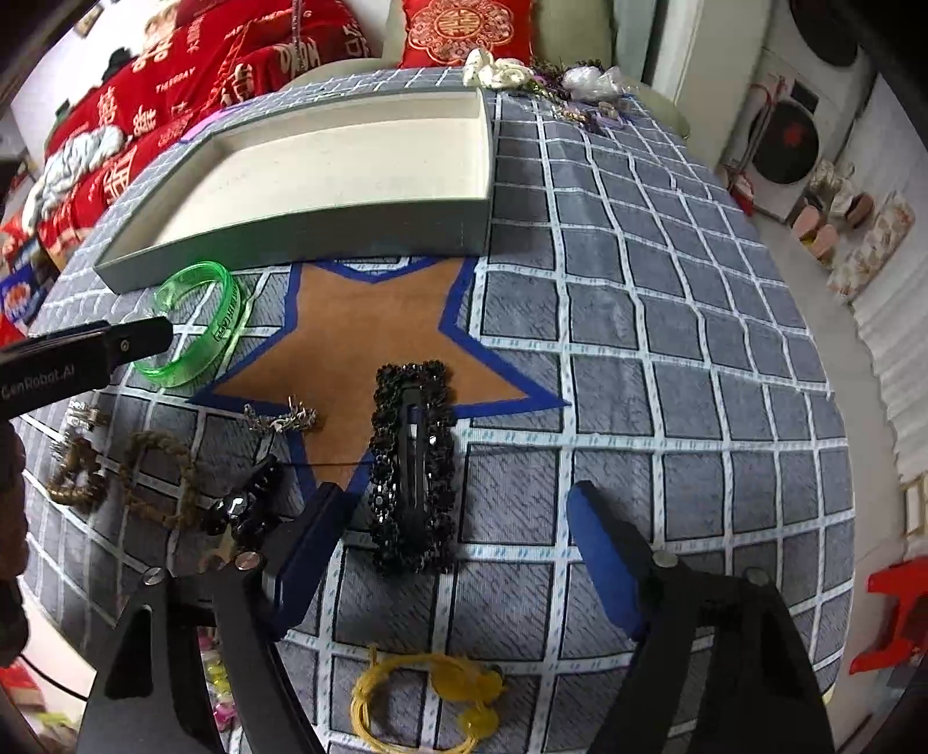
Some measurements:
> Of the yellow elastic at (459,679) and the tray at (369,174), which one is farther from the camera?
tray
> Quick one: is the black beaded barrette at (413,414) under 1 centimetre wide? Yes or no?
no
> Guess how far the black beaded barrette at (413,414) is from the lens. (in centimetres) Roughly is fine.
13
